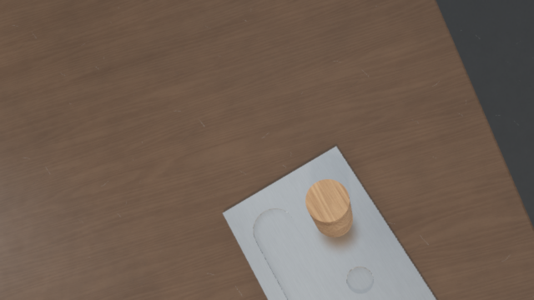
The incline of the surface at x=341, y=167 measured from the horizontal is 0°.
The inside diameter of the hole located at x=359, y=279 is 2.2 centimetres.
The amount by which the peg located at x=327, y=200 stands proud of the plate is 6.7 centimetres.
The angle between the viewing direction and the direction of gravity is 21°.
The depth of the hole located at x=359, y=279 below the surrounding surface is 0.7 centimetres.
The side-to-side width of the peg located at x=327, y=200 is 3.3 centimetres.
